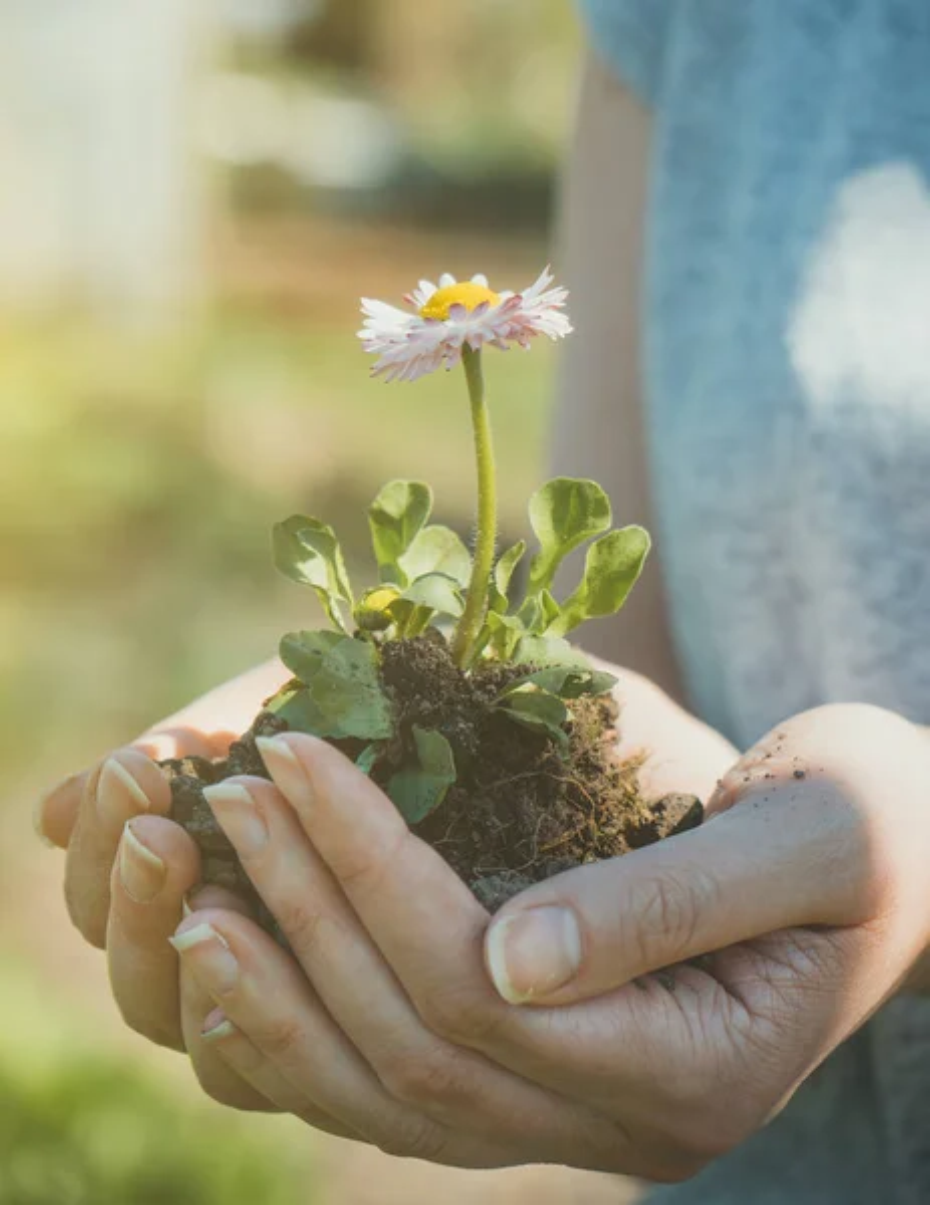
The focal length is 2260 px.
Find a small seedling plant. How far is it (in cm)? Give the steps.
Position in the image: (462, 643)
Edge pixels: (450, 282), (487, 902)
Size in pixels = √((487 − 450)² + (902 − 282)²) = 621 px
Real size ≈ 11.6 cm
Distance = focal length × real size ÷ size in pixels = 2260 × 11.6 ÷ 621 = 42.2 cm
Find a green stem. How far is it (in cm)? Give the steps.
Position in the image: (485, 515)
Edge pixels: (469, 663), (481, 354)
Size in pixels = √((481 − 469)² + (663 − 354)²) = 309 px
Real size ≈ 5.7 cm
Distance = focal length × real size ÷ size in pixels = 2260 × 5.7 ÷ 309 = 41.7 cm
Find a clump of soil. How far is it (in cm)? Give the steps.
Position in the image: (491, 790)
Edge pixels: (165, 766), (700, 802)
Size in pixels = √((700 − 165)² + (802 − 766)²) = 536 px
Real size ≈ 9.9 cm
Distance = focal length × real size ÷ size in pixels = 2260 × 9.9 ÷ 536 = 41.7 cm
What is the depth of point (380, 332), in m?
0.40
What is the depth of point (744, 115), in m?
0.55
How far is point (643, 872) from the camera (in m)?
0.39
